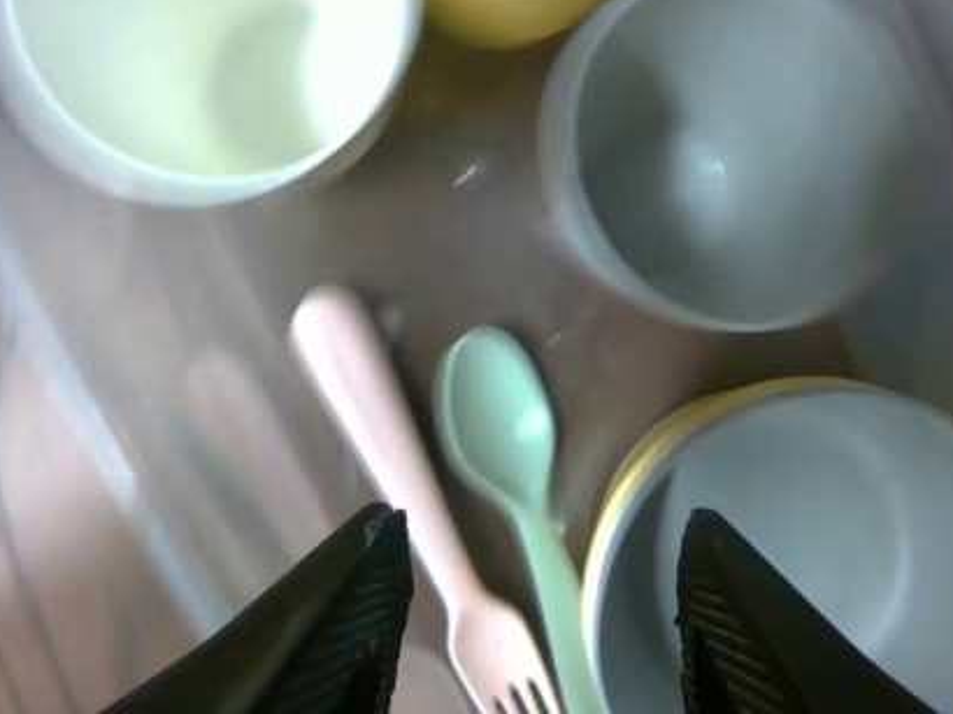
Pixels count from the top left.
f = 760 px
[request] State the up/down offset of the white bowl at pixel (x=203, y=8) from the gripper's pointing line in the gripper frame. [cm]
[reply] up by 6.0 cm
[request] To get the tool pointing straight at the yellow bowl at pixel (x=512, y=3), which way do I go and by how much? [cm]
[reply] left by 0.5 cm, up by 6.0 cm
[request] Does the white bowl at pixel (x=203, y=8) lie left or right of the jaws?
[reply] left
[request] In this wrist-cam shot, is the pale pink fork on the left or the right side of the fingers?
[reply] left
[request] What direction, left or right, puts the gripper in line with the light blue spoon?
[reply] left
